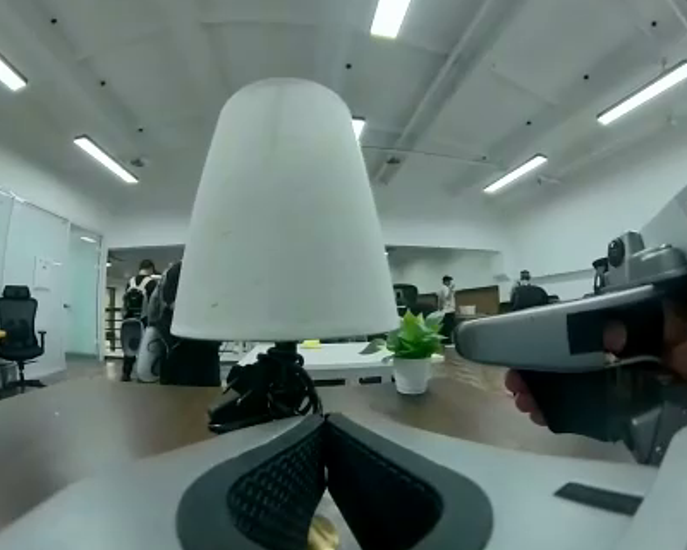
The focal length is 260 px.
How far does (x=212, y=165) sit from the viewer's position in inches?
5.75

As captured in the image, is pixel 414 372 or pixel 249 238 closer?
pixel 249 238

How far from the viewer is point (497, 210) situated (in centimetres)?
564.1

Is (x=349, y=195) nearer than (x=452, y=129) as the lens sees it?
Yes

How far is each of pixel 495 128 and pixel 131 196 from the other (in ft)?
20.494

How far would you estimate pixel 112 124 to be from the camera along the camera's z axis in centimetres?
261.2

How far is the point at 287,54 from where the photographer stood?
2.345 meters

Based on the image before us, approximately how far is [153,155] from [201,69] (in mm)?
2065

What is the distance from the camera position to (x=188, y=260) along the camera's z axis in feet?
0.442

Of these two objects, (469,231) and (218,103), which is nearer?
(218,103)

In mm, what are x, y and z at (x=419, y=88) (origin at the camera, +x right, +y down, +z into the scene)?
(990, -2336, 2872)

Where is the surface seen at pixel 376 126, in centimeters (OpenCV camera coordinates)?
(52.9, -223.0, 364.9)

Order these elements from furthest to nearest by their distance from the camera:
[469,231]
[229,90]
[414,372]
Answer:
1. [469,231]
2. [229,90]
3. [414,372]

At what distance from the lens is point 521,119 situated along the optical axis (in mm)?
3080

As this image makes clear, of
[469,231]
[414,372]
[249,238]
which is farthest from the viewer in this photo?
[469,231]

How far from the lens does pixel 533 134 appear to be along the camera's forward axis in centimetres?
332.6

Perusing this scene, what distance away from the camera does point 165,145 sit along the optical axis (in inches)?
137.20

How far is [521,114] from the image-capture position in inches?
117.18

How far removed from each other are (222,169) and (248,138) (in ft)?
0.079

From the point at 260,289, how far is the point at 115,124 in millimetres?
4603

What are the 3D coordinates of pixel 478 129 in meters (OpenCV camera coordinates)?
(2.047, -2.188, 3.484)

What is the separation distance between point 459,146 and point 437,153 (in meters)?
0.391

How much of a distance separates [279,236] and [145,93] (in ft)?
13.372
